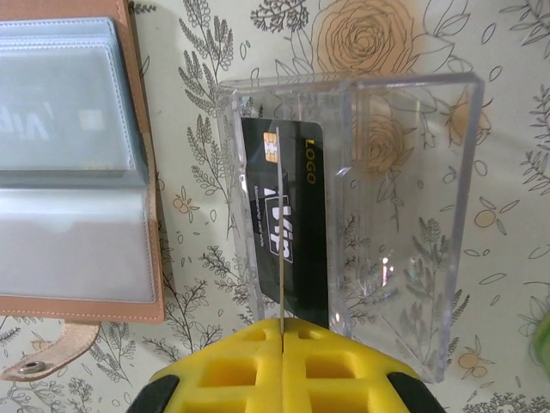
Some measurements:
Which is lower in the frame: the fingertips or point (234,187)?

the fingertips

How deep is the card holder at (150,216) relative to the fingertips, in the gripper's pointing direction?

79 mm

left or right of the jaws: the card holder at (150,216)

left

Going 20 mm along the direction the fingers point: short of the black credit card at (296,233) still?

yes

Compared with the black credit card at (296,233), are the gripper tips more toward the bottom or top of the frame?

bottom

